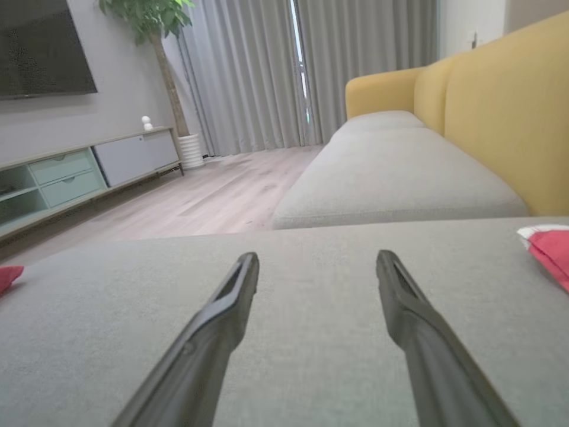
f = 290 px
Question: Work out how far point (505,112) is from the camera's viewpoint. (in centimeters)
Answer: 70.0 centimeters

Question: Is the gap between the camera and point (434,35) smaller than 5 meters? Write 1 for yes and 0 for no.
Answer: 1

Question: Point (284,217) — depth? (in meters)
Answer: 0.677 meters

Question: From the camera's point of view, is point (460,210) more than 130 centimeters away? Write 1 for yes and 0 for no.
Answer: 0

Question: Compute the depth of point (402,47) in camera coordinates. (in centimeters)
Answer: 312.5 centimeters

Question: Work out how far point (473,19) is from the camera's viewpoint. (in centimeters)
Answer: 183.6 centimeters

